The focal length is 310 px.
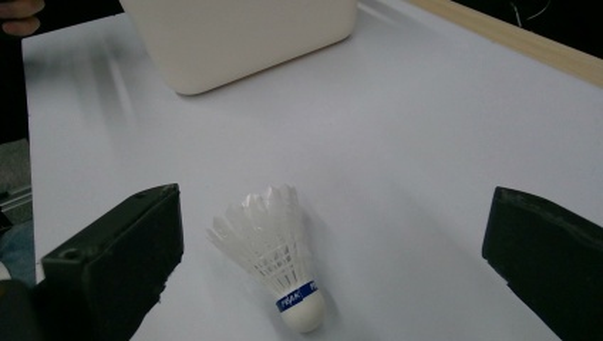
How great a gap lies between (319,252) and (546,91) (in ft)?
0.931

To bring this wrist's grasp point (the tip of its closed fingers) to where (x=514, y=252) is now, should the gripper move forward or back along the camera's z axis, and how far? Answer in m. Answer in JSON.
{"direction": "back", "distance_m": 0.037}

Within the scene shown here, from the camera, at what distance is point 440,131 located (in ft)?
0.920

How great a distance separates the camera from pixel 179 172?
270mm

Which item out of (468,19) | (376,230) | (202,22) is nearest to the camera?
(376,230)

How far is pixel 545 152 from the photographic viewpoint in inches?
10.12

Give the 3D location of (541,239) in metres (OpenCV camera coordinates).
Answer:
(0.053, 0.015, 0.068)

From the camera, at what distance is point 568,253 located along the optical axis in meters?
0.063

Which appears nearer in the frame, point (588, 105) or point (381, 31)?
point (588, 105)

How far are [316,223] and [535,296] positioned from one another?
16.3 cm

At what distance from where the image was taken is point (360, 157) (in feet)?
0.878

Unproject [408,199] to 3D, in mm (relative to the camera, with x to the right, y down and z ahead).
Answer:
(82, 23, 236)

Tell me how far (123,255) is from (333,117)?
26.3cm

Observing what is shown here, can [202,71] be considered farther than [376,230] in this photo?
Yes

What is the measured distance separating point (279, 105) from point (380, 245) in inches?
6.93

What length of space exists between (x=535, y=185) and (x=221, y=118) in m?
0.280

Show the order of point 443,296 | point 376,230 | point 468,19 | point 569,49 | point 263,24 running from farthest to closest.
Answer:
1. point 468,19
2. point 569,49
3. point 263,24
4. point 376,230
5. point 443,296

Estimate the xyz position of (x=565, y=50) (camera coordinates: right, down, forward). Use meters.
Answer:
(0.314, -0.142, 0.365)

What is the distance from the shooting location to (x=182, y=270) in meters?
0.211

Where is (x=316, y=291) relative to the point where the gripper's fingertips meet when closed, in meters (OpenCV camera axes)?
(0.000, 0.063, 0.064)

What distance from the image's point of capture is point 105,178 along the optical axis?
273 millimetres

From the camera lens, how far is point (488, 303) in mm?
185

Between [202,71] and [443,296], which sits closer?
[443,296]

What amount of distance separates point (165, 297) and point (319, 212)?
119mm

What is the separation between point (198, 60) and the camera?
0.303 meters

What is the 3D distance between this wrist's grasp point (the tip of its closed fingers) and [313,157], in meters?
0.160

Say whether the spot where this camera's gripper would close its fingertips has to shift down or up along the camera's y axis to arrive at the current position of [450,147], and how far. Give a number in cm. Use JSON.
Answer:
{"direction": "up", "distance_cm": 2.7}
